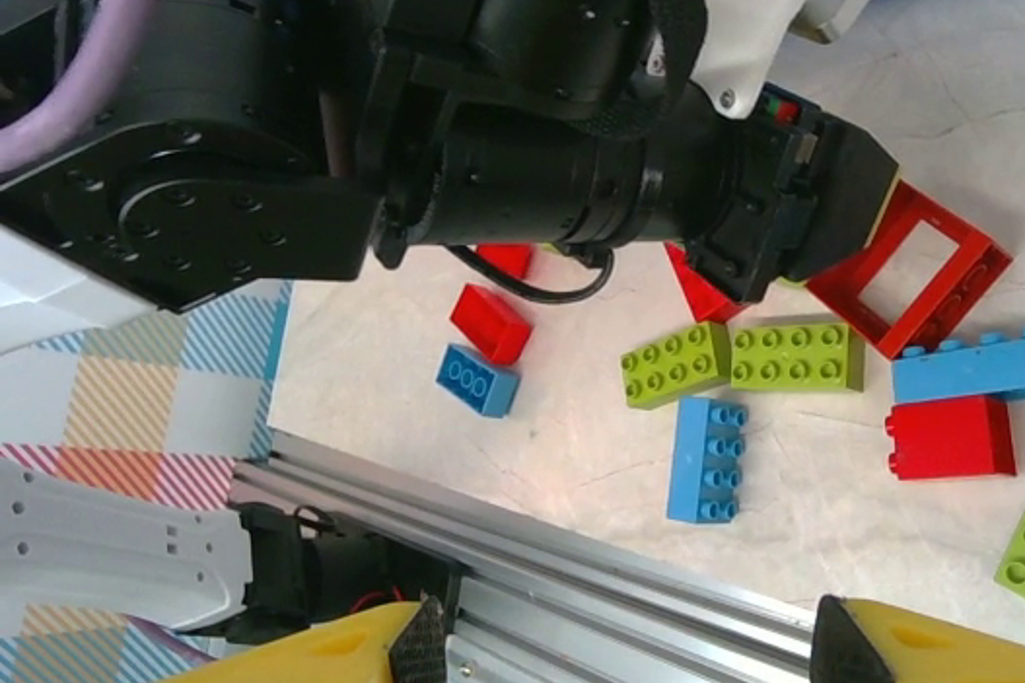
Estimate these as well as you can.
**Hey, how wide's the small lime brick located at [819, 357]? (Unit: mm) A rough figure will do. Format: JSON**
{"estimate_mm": 31}

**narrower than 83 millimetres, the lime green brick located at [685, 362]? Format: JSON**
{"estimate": true}

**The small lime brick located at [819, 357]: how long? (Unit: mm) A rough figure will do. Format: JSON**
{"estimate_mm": 64}

